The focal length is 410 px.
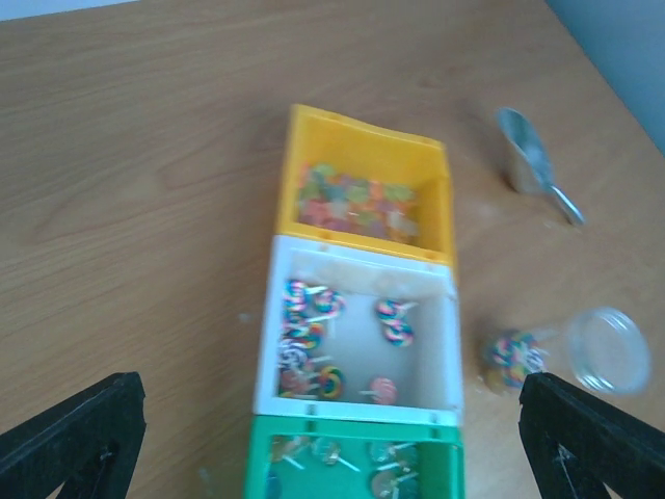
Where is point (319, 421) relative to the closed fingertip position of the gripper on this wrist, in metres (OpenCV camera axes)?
(-0.006, 0.073, 0.160)

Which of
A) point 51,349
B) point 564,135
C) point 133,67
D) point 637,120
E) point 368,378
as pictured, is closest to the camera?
point 51,349

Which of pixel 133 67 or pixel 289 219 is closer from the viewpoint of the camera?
pixel 289 219

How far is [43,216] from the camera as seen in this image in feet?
1.04

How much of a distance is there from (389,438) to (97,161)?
320 mm

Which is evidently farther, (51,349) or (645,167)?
(645,167)

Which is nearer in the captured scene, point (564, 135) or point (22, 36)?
point (22, 36)

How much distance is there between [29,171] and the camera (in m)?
0.32

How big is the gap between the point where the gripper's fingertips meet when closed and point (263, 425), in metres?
0.17

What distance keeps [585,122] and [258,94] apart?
48.2cm

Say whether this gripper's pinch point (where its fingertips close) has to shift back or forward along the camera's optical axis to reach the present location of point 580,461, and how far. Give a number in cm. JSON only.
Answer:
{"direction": "back", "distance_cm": 2.1}

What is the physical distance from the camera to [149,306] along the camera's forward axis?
319mm

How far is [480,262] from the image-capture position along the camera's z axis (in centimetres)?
44.1

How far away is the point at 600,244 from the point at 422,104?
11.31 inches

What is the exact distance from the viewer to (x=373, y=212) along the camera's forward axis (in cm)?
40.3

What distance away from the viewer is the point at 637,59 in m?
0.66

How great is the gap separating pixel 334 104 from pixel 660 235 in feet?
1.60

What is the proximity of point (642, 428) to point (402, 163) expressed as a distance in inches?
13.67

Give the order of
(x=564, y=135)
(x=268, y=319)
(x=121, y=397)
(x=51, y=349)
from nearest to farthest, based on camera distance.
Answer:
(x=121, y=397), (x=268, y=319), (x=51, y=349), (x=564, y=135)

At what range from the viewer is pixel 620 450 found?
2.45 inches

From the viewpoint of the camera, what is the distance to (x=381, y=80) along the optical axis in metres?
0.49

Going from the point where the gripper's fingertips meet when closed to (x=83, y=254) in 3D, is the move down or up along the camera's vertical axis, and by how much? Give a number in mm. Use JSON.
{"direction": "up", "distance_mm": 32}

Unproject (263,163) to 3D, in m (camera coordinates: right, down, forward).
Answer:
(-0.063, -0.086, 0.396)

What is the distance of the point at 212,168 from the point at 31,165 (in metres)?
0.14

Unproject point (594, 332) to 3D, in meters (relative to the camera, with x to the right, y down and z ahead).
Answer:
(0.204, 0.062, 0.309)

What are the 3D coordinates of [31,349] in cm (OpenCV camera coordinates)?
(-21.1, 7.0, 28.5)

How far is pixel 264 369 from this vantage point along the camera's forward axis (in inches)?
10.03
